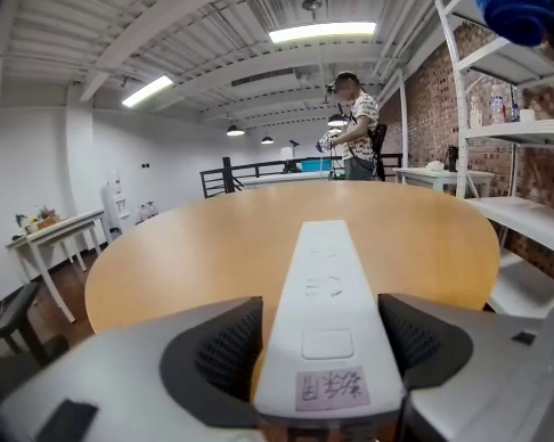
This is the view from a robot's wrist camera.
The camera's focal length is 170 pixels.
The camera is separated from point (347, 312) by 0.2 ft.
Measured from the camera, the farther of point (347, 309) and point (169, 128) is point (169, 128).
The camera sees point (325, 160) at a depth of 6.4 ft.
Looking through the camera, point (350, 91) is about 3.6 ft away.
The Euclidean distance from point (347, 309) to point (325, 160) measures 6.9 ft.
Relative to the camera, point (337, 117) sits at a depth of 10.9 ft.
The segment joining point (347, 312) and point (169, 128) has a length of 16.3 ft.
From the viewpoint of this photo, point (320, 63) is 7.0 ft away.
